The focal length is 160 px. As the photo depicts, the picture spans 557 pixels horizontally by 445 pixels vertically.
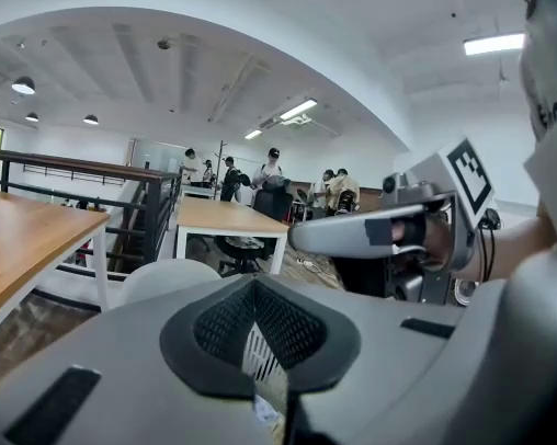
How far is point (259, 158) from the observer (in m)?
6.60

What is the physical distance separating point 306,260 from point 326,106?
3.37 metres

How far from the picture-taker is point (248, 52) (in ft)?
3.05

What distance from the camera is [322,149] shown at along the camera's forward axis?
14.882ft

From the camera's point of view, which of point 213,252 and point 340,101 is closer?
point 340,101

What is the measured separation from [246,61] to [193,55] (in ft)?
4.10

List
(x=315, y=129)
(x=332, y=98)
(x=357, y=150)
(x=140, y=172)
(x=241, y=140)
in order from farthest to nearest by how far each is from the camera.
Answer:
(x=241, y=140) → (x=315, y=129) → (x=357, y=150) → (x=332, y=98) → (x=140, y=172)

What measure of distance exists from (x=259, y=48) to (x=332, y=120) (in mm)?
3640

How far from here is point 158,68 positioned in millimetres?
2338

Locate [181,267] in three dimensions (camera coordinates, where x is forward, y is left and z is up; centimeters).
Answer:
(37.7, 24.2, -12.4)

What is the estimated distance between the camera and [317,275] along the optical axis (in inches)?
82.38

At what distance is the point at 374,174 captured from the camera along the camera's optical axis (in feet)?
10.74

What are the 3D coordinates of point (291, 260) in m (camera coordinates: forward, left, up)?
(2.398, -0.184, -0.544)

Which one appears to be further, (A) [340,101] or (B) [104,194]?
(B) [104,194]

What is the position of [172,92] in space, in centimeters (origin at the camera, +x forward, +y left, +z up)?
(354.4, 325.0, 404.8)

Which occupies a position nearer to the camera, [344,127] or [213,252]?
[213,252]

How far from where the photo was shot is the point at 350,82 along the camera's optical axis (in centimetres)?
136.4

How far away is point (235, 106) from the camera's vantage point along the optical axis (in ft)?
14.41

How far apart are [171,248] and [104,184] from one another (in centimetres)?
505.1

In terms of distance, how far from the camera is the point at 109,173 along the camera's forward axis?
62.8 centimetres

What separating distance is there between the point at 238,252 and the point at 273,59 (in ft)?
5.62

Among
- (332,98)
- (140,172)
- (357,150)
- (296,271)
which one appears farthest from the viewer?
(357,150)

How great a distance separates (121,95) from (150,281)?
7.31 m
